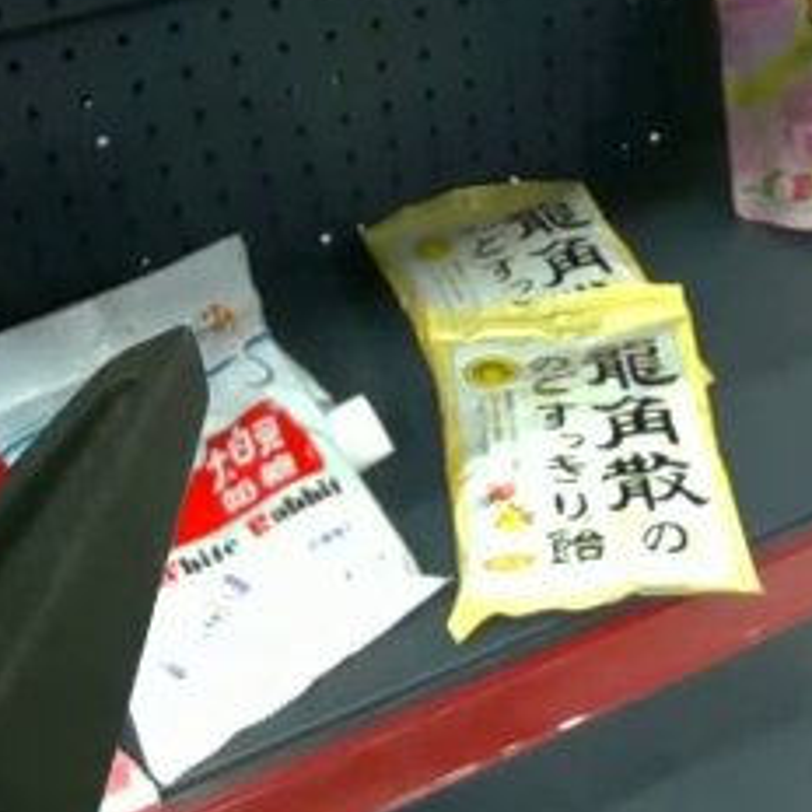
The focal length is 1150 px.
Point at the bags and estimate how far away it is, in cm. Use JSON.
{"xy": [572, 425], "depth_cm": 53.9}
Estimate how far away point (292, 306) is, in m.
0.632
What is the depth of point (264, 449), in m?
0.503
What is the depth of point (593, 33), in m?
0.650
